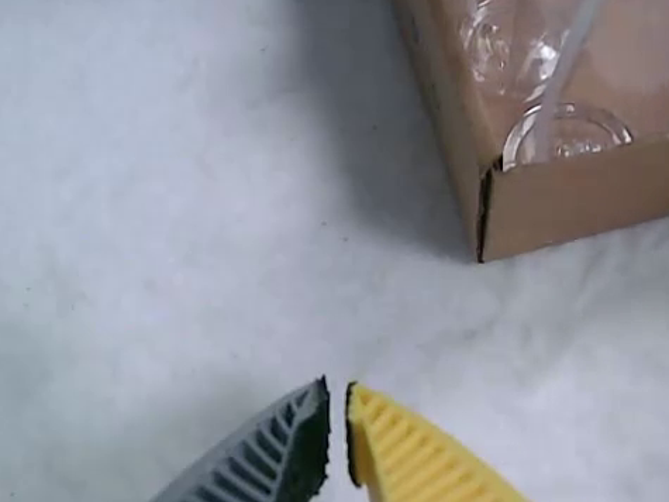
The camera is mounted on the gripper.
Input: what is distance between the spot at pixel column 183, row 439 and the spot at pixel column 619, row 484
Answer in millimeters. Leave out the unit.
Output: 113
Input: Can you tell how far the spot at pixel column 523, row 380 is from the camera? Answer in millimeters. Leave out the unit.
Output: 162
Input: Please determine whether the spot at pixel column 347, row 48 is closer to the camera than the spot at pixel column 183, row 439. Return a boolean.
Output: false
Input: Need depth of the spot at pixel column 40, row 210 from the camera. Answer in millimeters. Leave out the unit.
Output: 213
Input: What's the distance between the spot at pixel column 323, row 167 and the spot at pixel column 278, row 309? Answer in millimeters. Leave out the unit.
Output: 47
Input: Please determine how far apart the spot at pixel column 40, row 210 and the spot at pixel column 523, row 380 are. Answer in millimeters. Leave out the unit.
Output: 160
